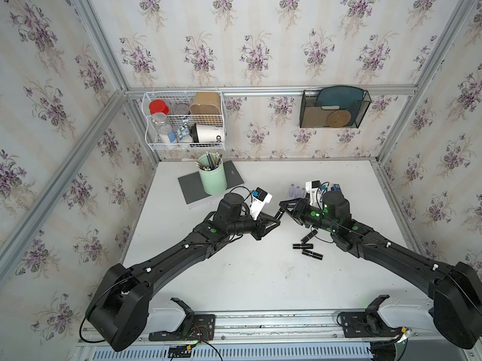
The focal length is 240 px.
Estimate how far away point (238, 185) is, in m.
1.078
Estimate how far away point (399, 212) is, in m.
1.058
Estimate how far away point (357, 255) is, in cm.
59.5
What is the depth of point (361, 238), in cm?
57.9
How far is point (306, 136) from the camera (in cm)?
118.2
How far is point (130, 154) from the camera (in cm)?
103.9
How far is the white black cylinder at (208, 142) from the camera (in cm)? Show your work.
True span ≈ 11.9 cm
Edge pixels: (193, 143), (223, 142)
Apparent span = sqrt((223 - 193)^2 + (143 - 142)^2) = 30 px
Depth = focal length * true span / apparent span = 240 * 11.9 / 30 = 95.2 cm
